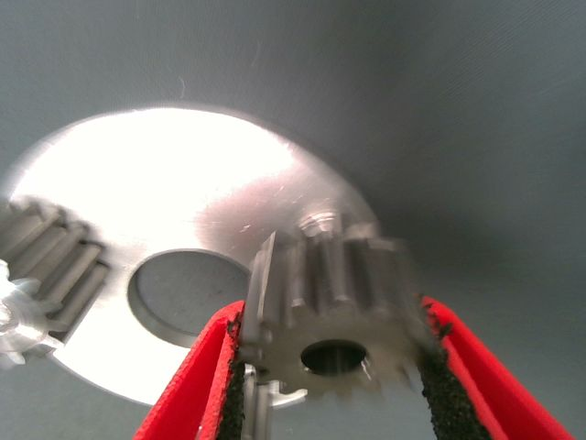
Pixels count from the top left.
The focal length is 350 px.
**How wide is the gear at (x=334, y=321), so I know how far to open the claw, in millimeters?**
41 millimeters

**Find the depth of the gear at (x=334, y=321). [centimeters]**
7.1 centimeters

